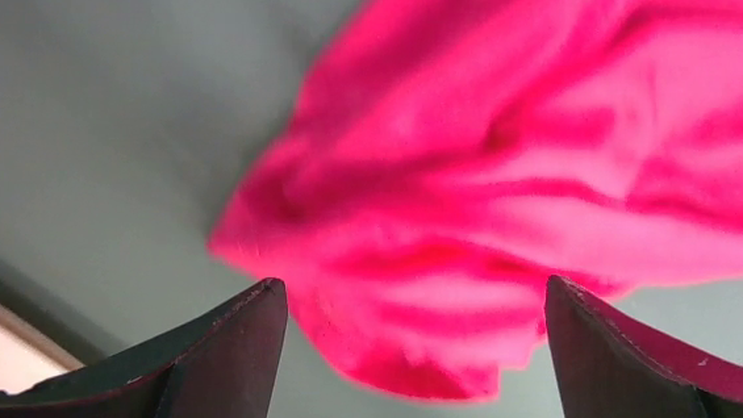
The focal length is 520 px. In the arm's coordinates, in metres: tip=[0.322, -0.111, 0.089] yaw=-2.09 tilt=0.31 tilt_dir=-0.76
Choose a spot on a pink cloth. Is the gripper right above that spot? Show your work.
Pink cloth: at (575, 92)
Where the gripper would land: (405, 211)
Offset right in the image ≈ 0.059 m
Offset up in the image ≈ 0.040 m
Image right, in the arm's axes = (cos(yaw), sin(yaw)) = (cos(-2.09), sin(-2.09)) = (-0.496, -0.868)
Image up, in the arm's axes = (-sin(yaw), cos(yaw)) = (0.868, -0.496)
Move = offset right × image right + offset up × image up = 0.059 × (-0.496, -0.868) + 0.040 × (0.868, -0.496) = (0.005, -0.071) m
New position = tip + move = (0.322, -0.111) + (0.005, -0.071) = (0.327, -0.182) m
Length of the move = √(0.005² + (-0.071)²) = 0.071 m
Lined up (within 0.02 m)? 0.071 ≥ 0.02, so no
